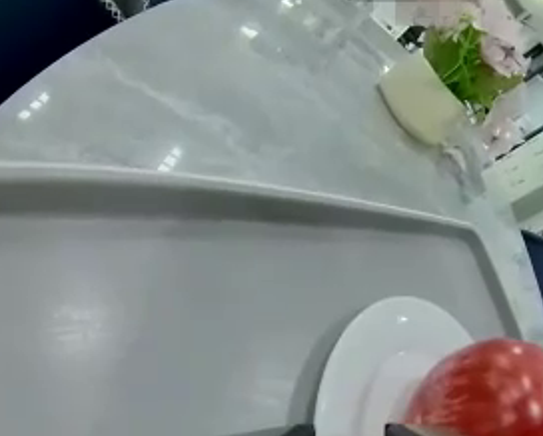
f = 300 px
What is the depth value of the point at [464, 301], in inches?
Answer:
8.3 in.
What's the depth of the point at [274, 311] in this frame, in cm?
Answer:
13.0 cm.
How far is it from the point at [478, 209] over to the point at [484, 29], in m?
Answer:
0.257 m.
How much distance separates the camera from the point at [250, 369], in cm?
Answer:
11.0 cm.
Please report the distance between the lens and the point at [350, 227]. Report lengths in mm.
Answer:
181 mm.
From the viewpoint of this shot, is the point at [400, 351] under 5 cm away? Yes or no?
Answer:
No.
